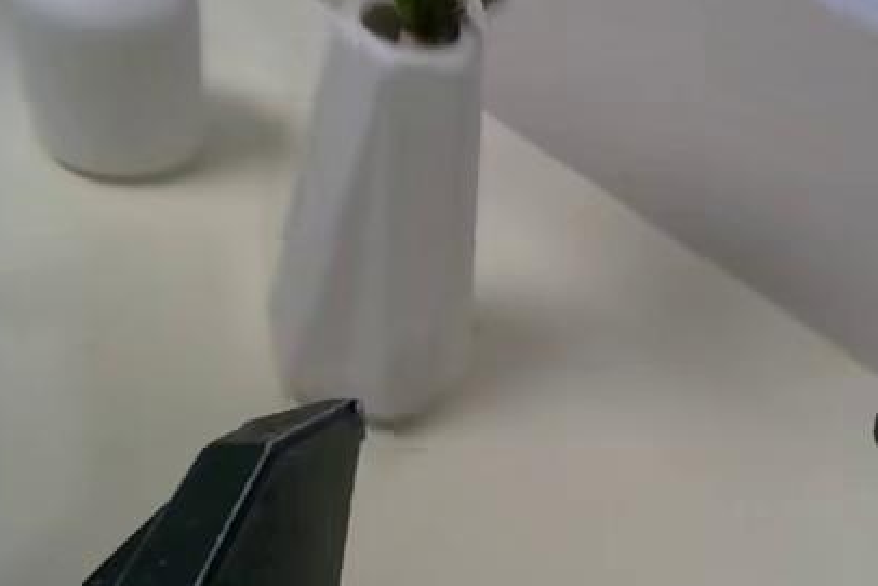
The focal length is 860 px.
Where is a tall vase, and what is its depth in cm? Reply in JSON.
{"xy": [377, 267], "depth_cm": 28.5}
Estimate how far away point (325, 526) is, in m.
0.090
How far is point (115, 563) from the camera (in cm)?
6.4
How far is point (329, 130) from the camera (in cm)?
26.8
